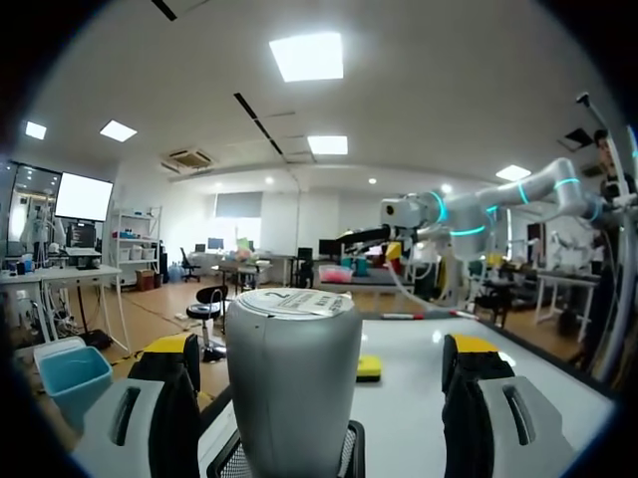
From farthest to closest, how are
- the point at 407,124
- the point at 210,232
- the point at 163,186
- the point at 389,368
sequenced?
the point at 210,232
the point at 163,186
the point at 407,124
the point at 389,368

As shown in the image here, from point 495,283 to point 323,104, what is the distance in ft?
9.069

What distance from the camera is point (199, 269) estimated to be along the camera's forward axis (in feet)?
14.942

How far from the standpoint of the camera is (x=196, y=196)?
4.739 metres

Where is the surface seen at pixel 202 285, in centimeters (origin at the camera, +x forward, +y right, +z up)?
(404.4, -266.5, -85.4)

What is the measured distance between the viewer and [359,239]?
0.501m

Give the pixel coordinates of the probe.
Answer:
(295, 374)

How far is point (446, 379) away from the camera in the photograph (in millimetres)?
65

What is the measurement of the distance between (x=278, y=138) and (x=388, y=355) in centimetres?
327.6

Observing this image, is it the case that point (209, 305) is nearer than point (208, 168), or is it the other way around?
point (209, 305)

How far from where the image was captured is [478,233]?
42.8 cm

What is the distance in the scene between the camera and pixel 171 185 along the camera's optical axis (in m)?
3.961

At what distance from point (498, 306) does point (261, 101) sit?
3622 millimetres

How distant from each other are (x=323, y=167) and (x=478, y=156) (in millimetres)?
2903

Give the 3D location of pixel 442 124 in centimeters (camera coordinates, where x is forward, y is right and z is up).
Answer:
(212.9, 155.5, 160.8)

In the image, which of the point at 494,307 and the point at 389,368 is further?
the point at 494,307

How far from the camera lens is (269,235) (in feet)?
15.890

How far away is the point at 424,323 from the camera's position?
57.7cm
